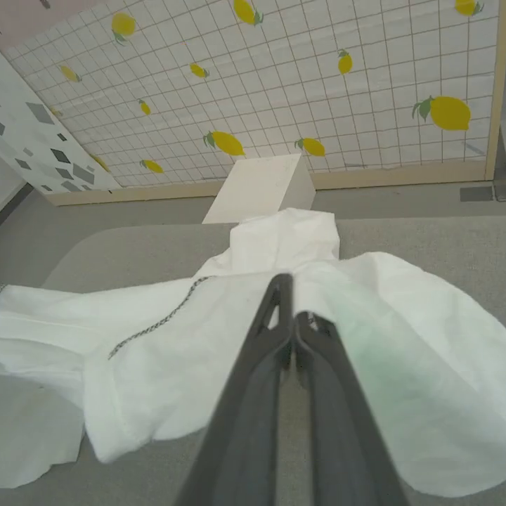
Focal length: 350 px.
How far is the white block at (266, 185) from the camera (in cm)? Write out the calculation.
Real size ≈ 26.7 cm
Edge pixels: (217, 195), (310, 177)
Apparent size = √((310 − 217)² + (195 − 177)²) = 95 px
Distance = focal length × real size ÷ apparent size = 350 × 26.7 ÷ 95 = 98.4 cm
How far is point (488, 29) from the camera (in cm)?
61.7
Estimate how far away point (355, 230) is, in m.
0.435
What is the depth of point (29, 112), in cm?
114.2
